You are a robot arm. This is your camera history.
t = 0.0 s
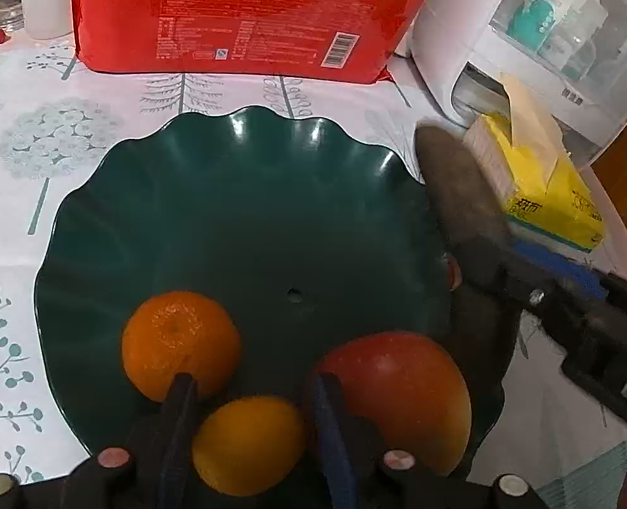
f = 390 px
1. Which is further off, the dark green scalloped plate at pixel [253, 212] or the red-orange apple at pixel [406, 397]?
I'd go with the dark green scalloped plate.
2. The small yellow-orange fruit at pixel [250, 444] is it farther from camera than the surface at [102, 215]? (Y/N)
N
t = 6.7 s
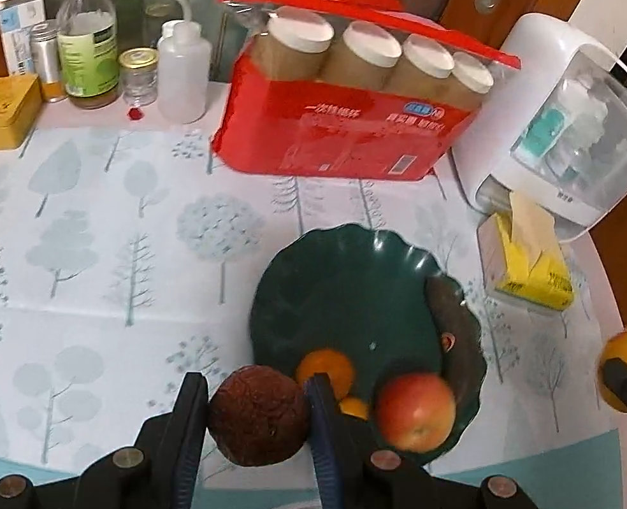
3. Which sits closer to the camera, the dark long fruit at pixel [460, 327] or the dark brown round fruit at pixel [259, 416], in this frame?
The dark brown round fruit, I think.
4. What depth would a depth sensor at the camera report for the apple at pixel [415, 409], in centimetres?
28.3cm or so.
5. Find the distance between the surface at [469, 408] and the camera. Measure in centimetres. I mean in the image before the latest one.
It's about 13.3cm away.
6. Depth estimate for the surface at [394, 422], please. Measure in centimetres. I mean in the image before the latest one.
Close to 12.0cm.
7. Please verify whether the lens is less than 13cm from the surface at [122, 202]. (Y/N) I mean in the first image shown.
N
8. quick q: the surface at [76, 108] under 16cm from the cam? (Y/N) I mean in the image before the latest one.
N
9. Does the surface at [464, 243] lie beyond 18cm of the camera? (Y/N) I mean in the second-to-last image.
N
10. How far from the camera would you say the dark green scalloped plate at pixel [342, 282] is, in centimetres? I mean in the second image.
39.0cm, roughly.
